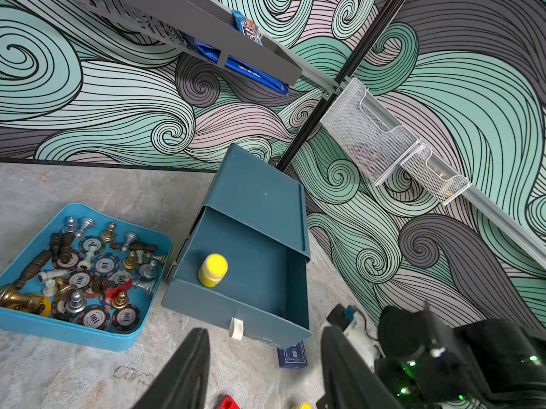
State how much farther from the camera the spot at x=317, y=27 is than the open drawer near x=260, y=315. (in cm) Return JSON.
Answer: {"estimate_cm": 36.6}
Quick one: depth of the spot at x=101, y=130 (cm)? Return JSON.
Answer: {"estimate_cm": 51.6}
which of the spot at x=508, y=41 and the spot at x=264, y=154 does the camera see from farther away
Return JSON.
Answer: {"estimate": "spot at x=264, y=154"}
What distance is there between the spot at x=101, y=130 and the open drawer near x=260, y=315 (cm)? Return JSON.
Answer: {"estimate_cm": 53.5}
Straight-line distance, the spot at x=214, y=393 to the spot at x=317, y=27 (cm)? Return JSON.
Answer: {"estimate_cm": 81.8}
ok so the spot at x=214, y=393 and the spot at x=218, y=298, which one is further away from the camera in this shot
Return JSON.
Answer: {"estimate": "spot at x=214, y=393"}
